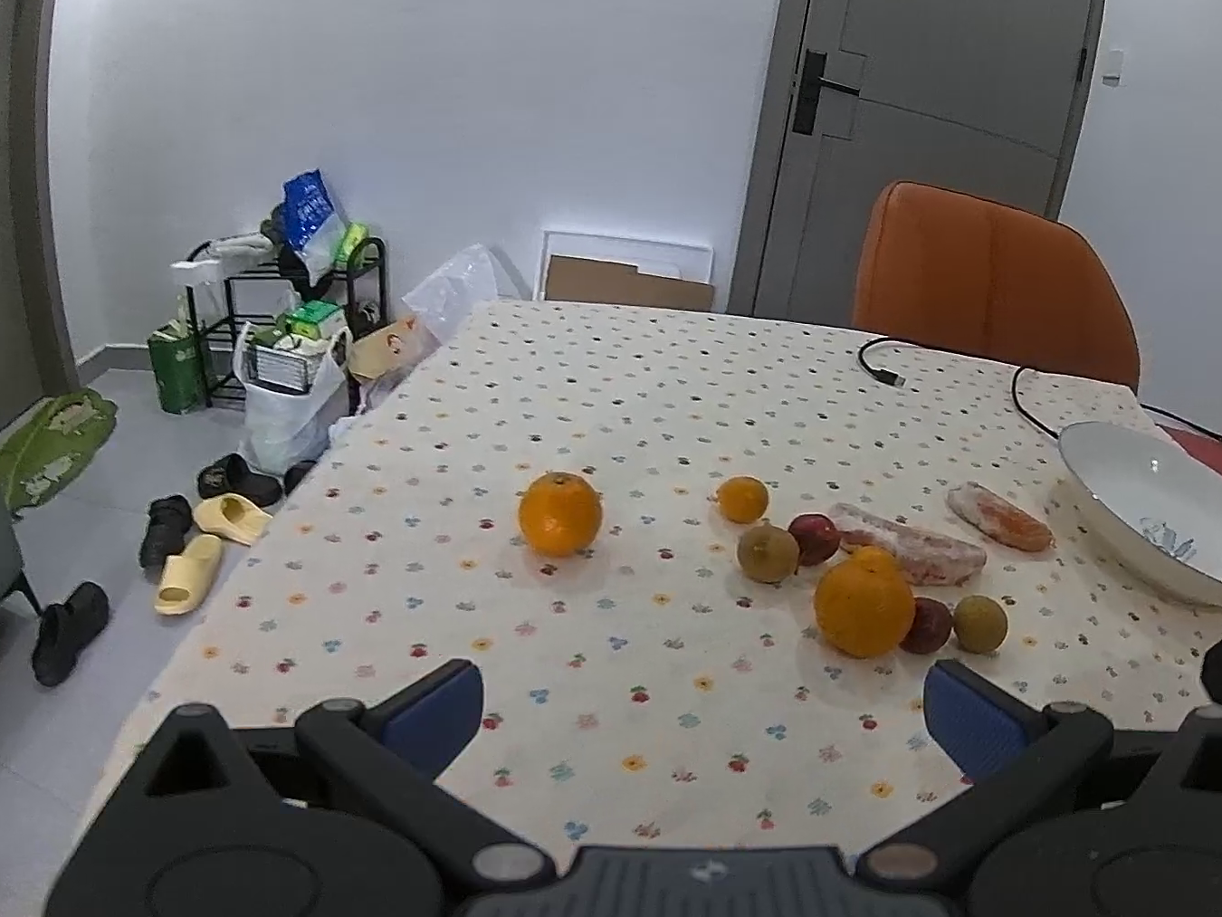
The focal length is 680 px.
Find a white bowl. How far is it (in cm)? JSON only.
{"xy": [1174, 520], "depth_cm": 42.5}
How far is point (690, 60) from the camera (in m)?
1.442
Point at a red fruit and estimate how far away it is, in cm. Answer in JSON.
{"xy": [816, 536], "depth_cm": 32.0}
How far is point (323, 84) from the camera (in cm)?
137.9
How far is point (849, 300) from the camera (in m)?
1.794
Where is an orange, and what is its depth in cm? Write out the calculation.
Location: (560, 511)
Endpoints: (559, 472), (559, 556)
Span in pixels = 556 - 472 = 84 px
Real span ≈ 3.8 cm
Depth = focal length · real span / span in pixels = 680 · 3.8 / 84 = 30.8 cm
